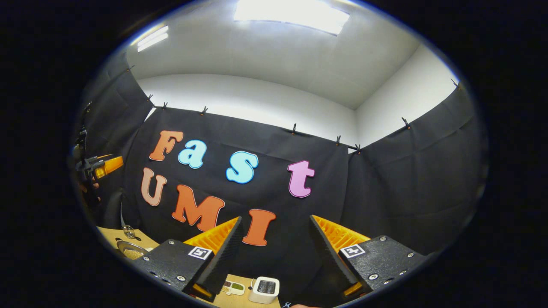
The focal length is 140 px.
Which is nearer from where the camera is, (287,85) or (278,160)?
(278,160)

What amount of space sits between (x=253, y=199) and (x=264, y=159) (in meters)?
0.280

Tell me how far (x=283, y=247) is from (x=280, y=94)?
7.761 feet

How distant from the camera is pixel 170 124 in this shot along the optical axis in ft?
2.994

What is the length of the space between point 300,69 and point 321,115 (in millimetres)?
947

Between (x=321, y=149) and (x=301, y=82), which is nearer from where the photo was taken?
(x=321, y=149)

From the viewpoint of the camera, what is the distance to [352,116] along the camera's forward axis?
222.3 cm

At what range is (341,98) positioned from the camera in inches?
80.03

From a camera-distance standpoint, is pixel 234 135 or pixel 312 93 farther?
pixel 312 93

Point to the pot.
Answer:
(130, 250)

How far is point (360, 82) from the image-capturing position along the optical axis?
1.504 meters

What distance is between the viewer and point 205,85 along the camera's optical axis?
1.913 metres

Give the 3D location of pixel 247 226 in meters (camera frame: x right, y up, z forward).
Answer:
(-0.135, -0.380, 0.733)

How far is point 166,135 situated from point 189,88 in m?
1.799

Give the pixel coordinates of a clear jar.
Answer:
(129, 231)

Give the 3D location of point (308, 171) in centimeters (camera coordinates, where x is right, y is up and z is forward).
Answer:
(22.0, -2.6, 82.6)

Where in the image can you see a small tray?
(233, 287)

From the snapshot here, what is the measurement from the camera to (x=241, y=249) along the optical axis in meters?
0.702

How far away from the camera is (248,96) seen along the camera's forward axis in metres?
1.998

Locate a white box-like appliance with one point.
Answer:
[264, 289]

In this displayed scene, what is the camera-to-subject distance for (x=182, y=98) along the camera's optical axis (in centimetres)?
178.8
